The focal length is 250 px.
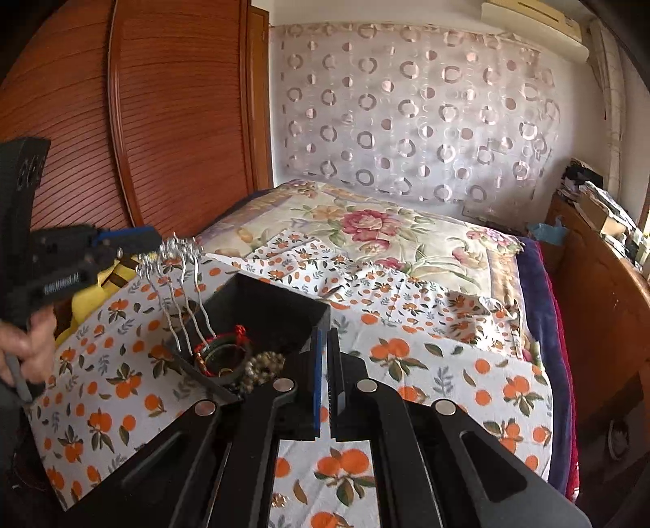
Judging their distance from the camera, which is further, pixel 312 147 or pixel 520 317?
pixel 312 147

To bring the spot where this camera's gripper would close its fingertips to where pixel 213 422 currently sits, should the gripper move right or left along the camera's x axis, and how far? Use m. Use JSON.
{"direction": "left", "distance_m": 0.033}

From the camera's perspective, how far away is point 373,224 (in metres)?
1.090

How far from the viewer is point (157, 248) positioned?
0.167m

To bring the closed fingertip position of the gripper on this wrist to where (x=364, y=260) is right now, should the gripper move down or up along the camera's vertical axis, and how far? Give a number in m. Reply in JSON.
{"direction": "up", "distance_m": 0.082}

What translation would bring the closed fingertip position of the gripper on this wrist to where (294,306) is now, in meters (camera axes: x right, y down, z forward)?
(-0.033, -0.001, 0.138)

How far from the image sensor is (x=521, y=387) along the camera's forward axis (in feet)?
0.677

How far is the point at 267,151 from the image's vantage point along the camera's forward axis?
2.033m

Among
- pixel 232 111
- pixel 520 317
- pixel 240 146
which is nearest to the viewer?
pixel 520 317

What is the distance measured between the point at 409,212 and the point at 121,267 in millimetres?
1224

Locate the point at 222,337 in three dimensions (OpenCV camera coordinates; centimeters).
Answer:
(-11.6, 7.3, 26.3)

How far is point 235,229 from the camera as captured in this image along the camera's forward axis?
0.920 m

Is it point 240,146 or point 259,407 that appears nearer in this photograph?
point 259,407

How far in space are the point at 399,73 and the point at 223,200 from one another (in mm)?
1541

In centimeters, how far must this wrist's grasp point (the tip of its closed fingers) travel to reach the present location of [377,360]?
15.6

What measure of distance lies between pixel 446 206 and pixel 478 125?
2.394 feet

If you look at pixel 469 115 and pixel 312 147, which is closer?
pixel 469 115

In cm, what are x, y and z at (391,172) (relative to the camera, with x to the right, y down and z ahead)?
(54.5, -81.8, 184.1)

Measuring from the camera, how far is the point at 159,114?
0.644m

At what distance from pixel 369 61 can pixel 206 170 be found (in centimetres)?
147.9

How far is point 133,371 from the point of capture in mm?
231

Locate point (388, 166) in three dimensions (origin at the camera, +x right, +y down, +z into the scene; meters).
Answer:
(0.520, -0.860, 1.826)

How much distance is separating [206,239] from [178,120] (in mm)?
520

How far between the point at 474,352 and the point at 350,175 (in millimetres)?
1984

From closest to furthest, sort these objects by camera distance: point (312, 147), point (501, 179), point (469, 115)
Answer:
point (469, 115) → point (501, 179) → point (312, 147)

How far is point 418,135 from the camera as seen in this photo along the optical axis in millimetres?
1579

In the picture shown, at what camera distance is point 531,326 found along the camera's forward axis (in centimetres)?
59.8
